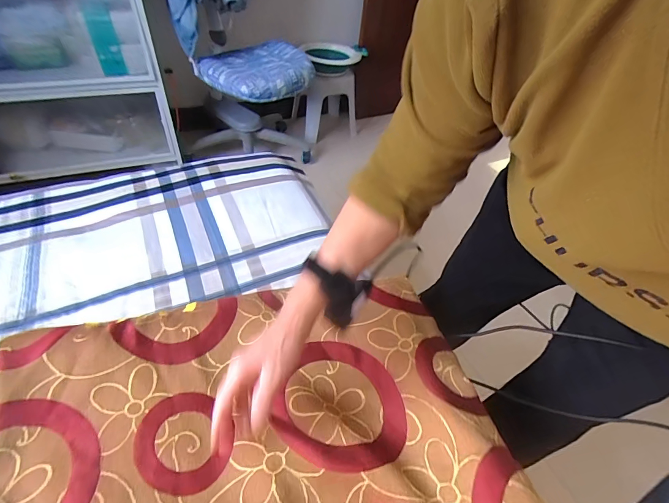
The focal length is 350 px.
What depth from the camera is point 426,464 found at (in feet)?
1.354

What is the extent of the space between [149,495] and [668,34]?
1.737 ft

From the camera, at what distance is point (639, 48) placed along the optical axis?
14.6cm

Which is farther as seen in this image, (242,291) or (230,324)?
(242,291)

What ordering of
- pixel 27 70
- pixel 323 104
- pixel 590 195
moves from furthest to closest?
pixel 323 104
pixel 27 70
pixel 590 195

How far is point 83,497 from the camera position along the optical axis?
0.369 meters

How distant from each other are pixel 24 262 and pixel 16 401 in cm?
31.2

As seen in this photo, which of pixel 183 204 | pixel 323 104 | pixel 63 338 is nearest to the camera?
pixel 63 338

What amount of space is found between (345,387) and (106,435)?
293 millimetres

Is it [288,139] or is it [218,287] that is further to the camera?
[288,139]

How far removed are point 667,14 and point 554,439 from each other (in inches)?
25.71

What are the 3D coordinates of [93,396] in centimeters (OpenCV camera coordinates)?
(-29.5, 17.7, 43.1)

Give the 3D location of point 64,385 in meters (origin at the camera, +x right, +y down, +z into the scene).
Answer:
(-0.330, 0.163, 0.430)

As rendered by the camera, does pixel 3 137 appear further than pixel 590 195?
Yes

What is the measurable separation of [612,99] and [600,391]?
18.87 inches

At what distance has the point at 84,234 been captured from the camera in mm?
686

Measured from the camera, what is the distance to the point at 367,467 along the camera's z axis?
39.8 cm

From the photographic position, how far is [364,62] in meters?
1.770

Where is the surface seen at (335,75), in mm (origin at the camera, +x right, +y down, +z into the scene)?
(5, -874, 1754)

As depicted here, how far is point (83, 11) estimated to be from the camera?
4.246 feet

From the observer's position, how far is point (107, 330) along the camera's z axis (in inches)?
18.32

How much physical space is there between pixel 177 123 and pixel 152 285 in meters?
1.518

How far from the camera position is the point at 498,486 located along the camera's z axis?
1.219ft
